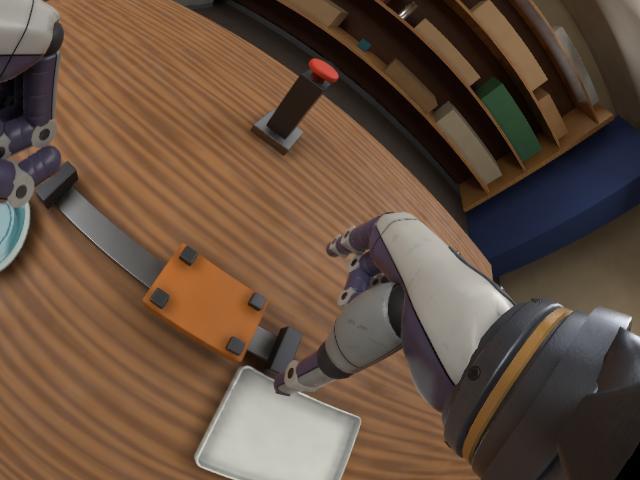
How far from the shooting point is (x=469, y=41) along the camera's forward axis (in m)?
2.008

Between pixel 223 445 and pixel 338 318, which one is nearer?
pixel 338 318

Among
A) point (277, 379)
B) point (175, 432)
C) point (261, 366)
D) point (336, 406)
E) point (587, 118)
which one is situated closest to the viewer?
point (277, 379)

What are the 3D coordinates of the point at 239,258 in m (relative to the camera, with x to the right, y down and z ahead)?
(-0.110, 0.025, 0.344)

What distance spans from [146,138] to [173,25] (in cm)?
46.7

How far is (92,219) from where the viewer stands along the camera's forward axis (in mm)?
229

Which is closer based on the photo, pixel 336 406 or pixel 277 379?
pixel 277 379

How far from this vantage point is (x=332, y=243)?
0.685 ft

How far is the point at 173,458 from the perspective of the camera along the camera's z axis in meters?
0.184

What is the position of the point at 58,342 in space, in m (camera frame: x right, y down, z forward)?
(-0.281, 0.110, 0.164)

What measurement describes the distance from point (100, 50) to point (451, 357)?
710mm

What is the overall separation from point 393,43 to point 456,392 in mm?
3371

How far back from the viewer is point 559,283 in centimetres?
239.9

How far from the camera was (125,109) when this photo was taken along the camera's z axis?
1.028 feet

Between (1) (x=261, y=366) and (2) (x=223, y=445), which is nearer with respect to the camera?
(2) (x=223, y=445)

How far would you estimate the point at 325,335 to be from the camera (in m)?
0.371

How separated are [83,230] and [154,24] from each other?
2.025ft

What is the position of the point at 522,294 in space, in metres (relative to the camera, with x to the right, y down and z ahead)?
(2.859, 0.769, 2.864)

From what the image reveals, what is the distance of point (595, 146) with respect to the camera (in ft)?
5.659

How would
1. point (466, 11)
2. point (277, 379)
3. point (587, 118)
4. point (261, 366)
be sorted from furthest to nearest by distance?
point (587, 118) → point (466, 11) → point (261, 366) → point (277, 379)

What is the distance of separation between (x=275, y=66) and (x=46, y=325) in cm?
76.4

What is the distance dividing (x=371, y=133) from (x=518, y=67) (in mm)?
1802

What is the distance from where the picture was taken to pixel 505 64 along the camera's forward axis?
184.1 centimetres
